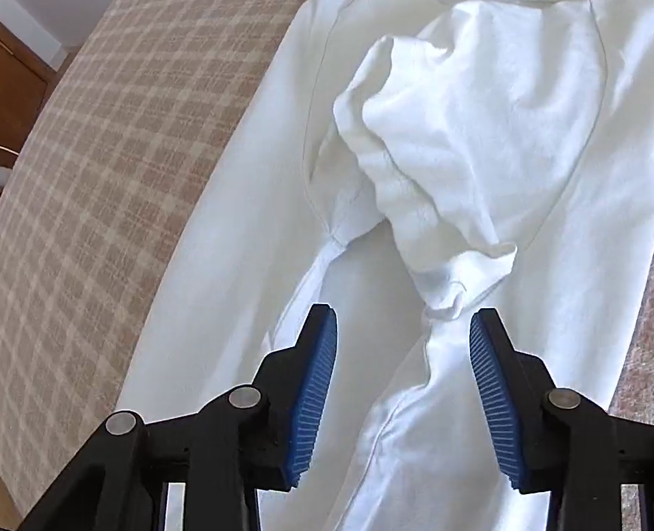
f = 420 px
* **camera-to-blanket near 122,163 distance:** 30.1 centimetres
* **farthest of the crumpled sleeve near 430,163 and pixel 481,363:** The crumpled sleeve near 430,163
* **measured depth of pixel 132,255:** 26.4 centimetres
